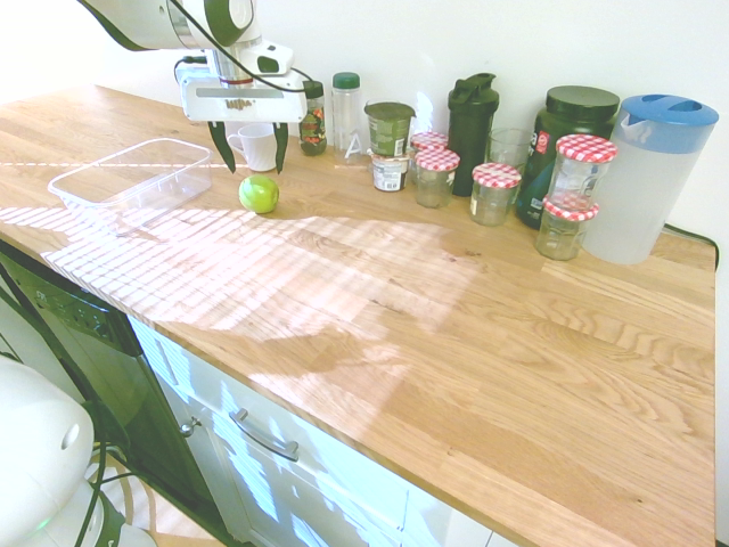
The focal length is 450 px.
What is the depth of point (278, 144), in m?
0.76
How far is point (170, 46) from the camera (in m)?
0.58
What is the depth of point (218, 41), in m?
0.56
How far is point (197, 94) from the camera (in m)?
0.71
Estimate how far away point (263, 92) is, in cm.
70.2
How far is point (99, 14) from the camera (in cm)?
53.4
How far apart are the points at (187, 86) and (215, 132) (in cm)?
8.2
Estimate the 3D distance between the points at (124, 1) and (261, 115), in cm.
23.5
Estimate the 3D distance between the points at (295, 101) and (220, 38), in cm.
16.2
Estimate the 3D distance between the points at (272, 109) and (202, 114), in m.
0.12
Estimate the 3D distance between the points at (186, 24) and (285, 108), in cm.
19.8
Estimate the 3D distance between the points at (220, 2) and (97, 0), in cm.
13.5
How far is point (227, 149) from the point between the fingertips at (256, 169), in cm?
6.0
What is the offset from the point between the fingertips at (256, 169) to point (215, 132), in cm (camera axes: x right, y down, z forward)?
-5.8, -5.0, -4.9
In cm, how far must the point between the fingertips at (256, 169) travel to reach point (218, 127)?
9.5
